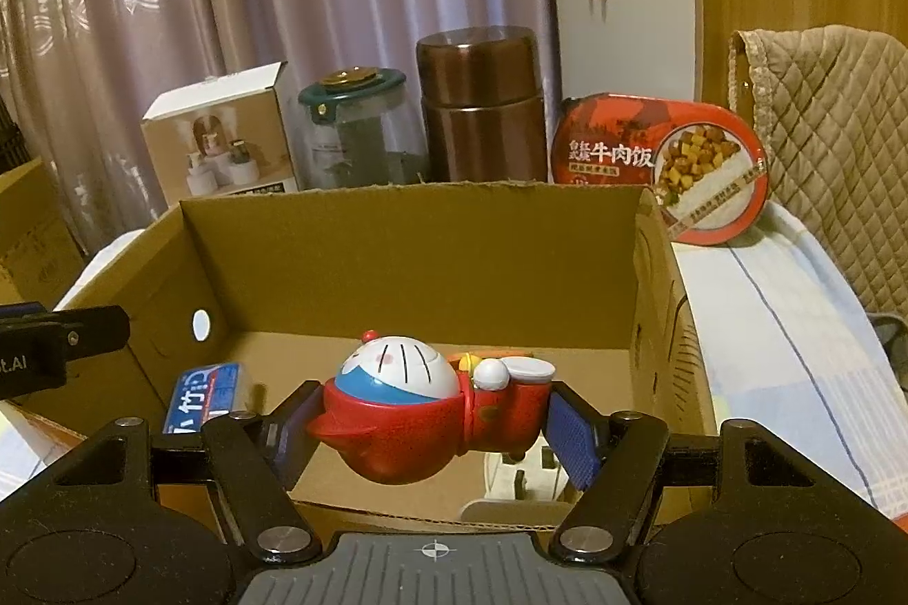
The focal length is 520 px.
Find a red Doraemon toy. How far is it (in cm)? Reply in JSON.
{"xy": [402, 411], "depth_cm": 11.8}
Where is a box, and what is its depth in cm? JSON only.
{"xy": [215, 137], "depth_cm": 41.8}
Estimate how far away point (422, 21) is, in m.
1.193
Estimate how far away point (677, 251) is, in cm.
43.3
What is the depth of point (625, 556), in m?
0.056
